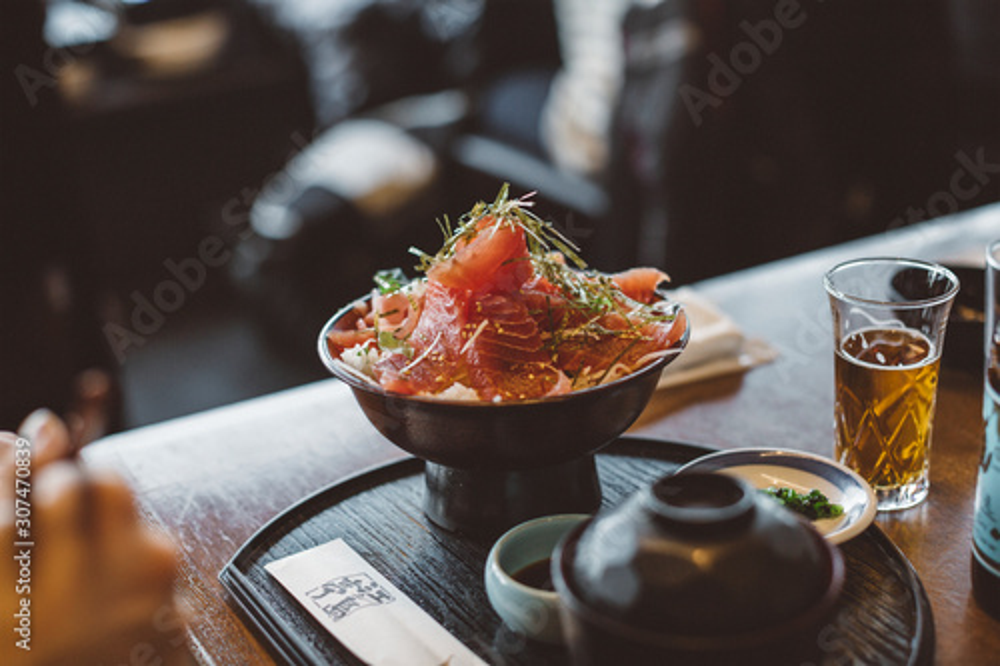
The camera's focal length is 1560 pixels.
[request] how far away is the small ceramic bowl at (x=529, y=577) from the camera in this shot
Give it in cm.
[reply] 66.2
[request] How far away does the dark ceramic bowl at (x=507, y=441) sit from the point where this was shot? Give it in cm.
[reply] 67.7
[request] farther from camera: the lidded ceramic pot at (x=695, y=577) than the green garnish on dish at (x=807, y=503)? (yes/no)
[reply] no
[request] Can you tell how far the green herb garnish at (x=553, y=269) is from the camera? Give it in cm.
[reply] 72.7
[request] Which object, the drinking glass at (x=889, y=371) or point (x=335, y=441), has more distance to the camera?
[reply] point (x=335, y=441)
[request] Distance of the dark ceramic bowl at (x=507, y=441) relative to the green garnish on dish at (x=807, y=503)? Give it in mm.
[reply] 139
